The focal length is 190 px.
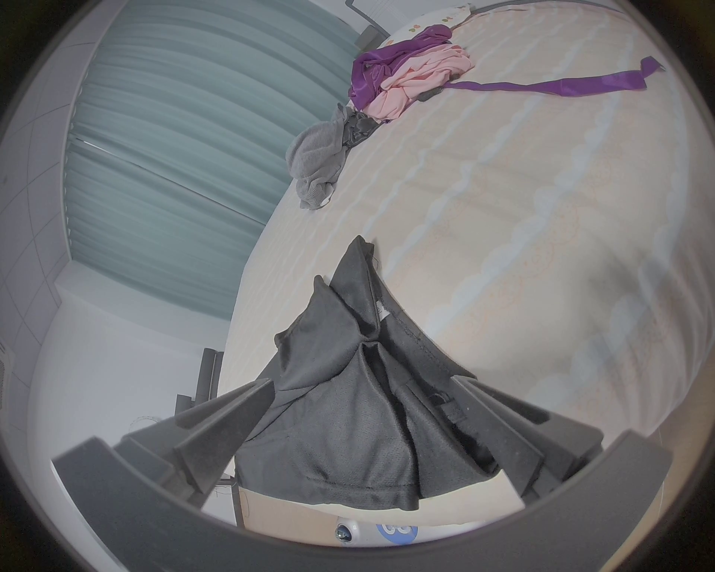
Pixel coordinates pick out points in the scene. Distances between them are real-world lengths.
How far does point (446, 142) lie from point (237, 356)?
818mm

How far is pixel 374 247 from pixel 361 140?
0.342 meters

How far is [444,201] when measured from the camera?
156 mm

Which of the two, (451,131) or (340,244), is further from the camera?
(340,244)

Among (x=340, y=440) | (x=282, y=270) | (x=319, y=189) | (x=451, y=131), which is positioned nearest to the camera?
(x=340, y=440)

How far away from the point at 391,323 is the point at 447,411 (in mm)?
79

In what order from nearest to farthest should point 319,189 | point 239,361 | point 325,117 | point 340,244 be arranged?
point 340,244
point 319,189
point 239,361
point 325,117

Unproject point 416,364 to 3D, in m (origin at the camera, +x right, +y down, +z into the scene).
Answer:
(0.041, 0.054, 0.126)

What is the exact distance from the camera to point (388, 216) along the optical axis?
21.1 cm

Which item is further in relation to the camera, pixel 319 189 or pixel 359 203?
pixel 319 189

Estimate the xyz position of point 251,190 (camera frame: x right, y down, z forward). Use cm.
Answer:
(-87.0, -78.7, 137.4)

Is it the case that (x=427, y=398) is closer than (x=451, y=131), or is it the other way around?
(x=427, y=398)

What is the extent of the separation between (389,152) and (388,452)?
1.181ft

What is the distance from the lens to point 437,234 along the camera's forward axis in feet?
0.500

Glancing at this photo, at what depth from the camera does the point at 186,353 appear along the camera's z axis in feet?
6.305

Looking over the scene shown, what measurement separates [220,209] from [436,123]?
5.939 feet

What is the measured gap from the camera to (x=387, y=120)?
319 millimetres

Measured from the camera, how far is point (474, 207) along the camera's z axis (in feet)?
0.428

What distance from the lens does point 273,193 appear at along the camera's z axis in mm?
1446

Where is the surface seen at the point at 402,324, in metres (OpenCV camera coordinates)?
(0.036, 0.030, 0.149)

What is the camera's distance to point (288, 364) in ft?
0.830

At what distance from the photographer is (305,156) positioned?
38.1 centimetres

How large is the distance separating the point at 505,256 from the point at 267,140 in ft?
5.456
